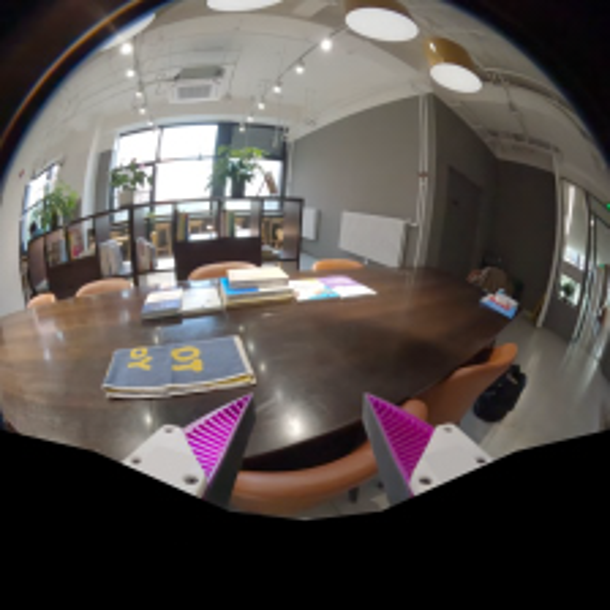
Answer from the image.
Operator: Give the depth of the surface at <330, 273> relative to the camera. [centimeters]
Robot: About 132.6 cm.
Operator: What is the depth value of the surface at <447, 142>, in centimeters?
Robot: About 217.9 cm.
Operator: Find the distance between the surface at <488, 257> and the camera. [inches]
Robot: About 135.3 in.
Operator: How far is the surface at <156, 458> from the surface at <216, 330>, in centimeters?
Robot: About 64.2 cm.
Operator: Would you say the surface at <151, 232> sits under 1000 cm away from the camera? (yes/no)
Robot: Yes.
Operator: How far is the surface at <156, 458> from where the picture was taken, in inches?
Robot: About 2.6 in.
